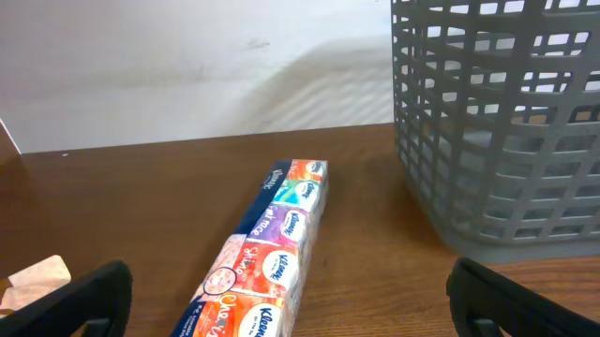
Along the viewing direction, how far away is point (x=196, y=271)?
12.6 inches.

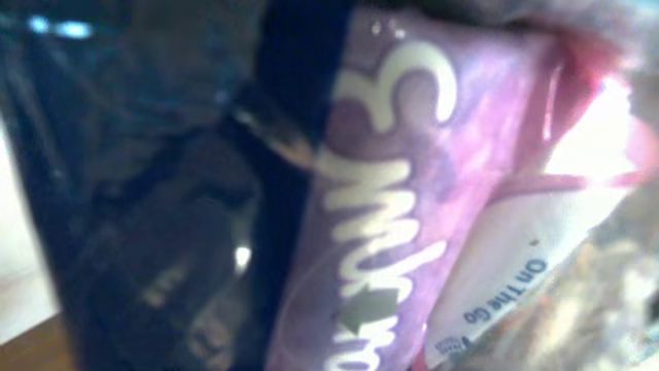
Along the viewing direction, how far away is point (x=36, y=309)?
20.2 inches.

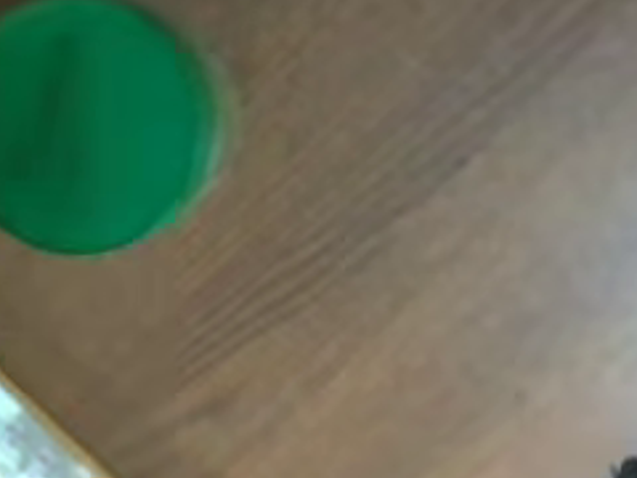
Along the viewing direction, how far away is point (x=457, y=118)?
11.4 inches.

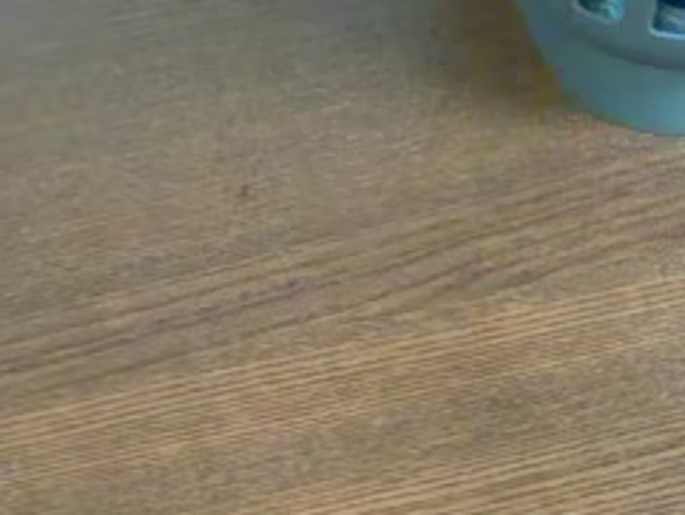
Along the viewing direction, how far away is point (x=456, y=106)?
13.1 inches.

